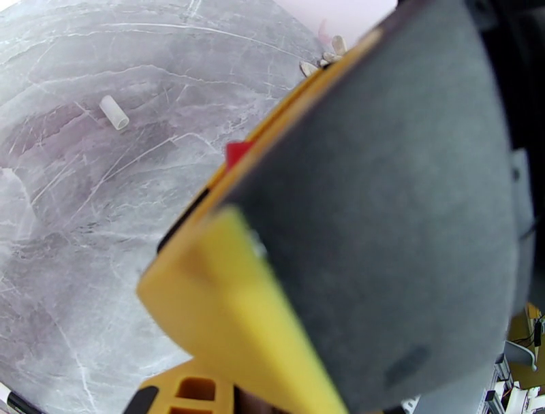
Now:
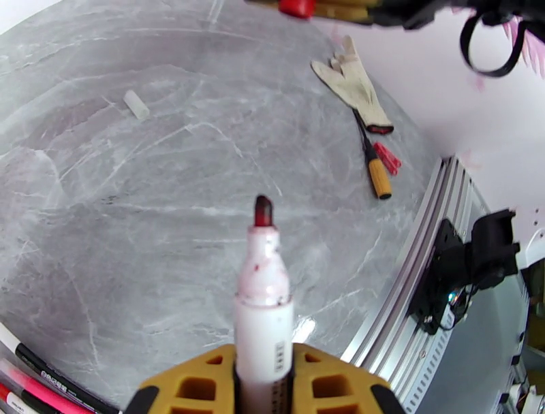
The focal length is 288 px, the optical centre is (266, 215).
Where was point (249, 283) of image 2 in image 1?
moved
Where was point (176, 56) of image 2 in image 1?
[157, 56]
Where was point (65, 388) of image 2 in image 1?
out of view
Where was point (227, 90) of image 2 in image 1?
[215, 95]
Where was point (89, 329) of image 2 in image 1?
[81, 374]
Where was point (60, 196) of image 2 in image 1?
[33, 224]
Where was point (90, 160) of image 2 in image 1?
[65, 180]
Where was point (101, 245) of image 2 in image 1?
[84, 281]
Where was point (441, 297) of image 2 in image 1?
moved
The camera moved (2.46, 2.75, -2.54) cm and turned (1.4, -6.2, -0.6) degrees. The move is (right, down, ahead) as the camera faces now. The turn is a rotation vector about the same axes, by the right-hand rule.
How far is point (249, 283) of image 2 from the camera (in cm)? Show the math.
In image 1: it moved, so can't triangulate
Depth ≈ 6.4 cm
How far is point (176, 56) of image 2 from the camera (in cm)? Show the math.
In image 1: (157, 56)
Lens distortion: too large to triangulate
Depth ≈ 32.0 cm
